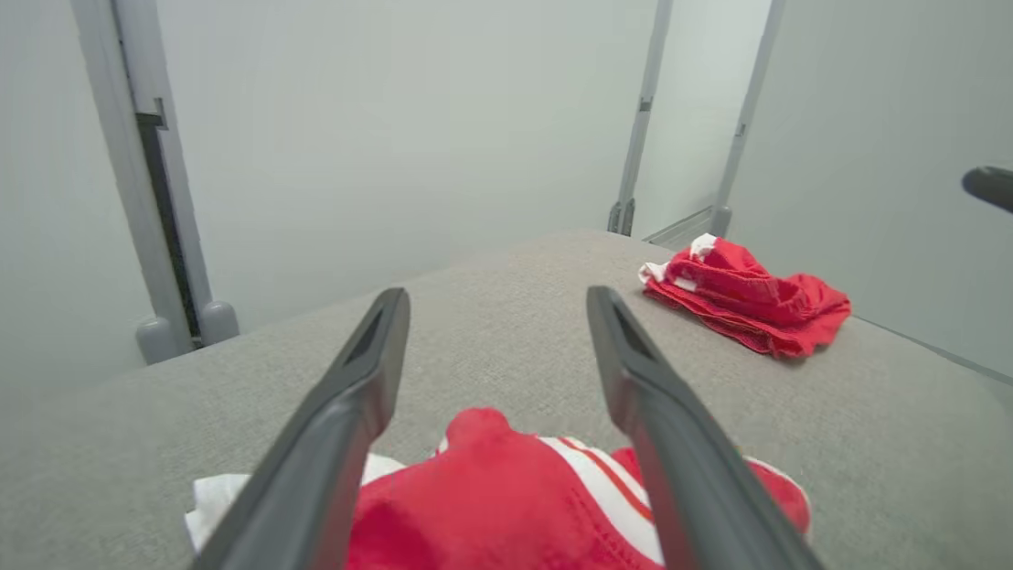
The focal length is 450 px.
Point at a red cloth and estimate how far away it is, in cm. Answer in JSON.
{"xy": [783, 315], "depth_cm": 37.2}
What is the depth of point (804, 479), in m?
0.262
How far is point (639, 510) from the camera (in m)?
0.152
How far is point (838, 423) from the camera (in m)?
0.307
